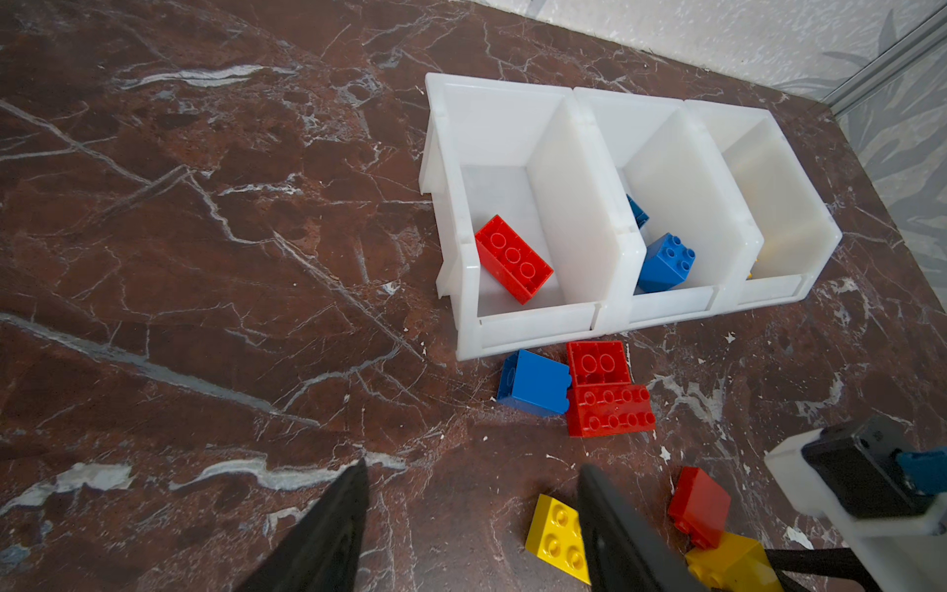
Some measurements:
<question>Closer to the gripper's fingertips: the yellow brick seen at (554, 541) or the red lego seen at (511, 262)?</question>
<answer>The yellow brick.</answer>
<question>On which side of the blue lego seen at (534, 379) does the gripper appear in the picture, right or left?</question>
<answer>Left.</answer>
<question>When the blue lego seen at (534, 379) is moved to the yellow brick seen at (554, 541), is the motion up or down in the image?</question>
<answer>Down.</answer>
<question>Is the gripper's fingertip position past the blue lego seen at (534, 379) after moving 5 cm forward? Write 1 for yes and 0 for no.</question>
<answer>0</answer>
